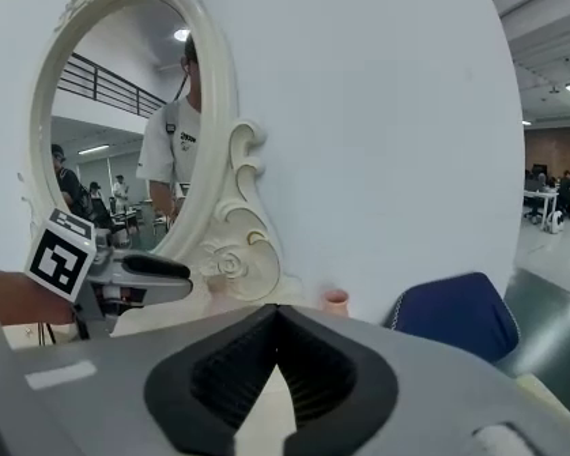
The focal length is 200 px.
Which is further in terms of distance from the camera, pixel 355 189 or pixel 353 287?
pixel 353 287

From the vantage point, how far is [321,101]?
290mm

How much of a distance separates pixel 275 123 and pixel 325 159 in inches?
3.91

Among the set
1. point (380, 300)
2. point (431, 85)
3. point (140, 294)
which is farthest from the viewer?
point (380, 300)

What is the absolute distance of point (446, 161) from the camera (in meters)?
0.345

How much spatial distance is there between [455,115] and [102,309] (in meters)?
0.668

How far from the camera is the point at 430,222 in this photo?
379 mm

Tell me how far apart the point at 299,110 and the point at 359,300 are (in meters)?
0.388

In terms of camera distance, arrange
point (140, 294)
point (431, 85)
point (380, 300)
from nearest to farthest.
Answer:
point (140, 294) → point (431, 85) → point (380, 300)

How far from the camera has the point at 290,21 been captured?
0.797ft

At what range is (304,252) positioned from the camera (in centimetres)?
36.2

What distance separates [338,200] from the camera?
0.341m

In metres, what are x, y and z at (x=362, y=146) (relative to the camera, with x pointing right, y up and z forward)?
(0.132, 0.135, 0.318)

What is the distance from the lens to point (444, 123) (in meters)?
0.322

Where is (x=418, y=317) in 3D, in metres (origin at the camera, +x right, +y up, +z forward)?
(0.297, -0.205, 0.403)

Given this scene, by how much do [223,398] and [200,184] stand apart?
11.37 inches

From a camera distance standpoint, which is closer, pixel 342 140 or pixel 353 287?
pixel 342 140

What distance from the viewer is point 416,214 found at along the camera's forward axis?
369mm

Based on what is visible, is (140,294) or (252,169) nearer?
(140,294)

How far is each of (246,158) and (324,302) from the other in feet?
0.866

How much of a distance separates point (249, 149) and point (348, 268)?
0.923 feet

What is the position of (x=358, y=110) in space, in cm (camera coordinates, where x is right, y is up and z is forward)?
(12.4, 19.2, 30.0)

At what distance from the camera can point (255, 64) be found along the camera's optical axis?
0.260m
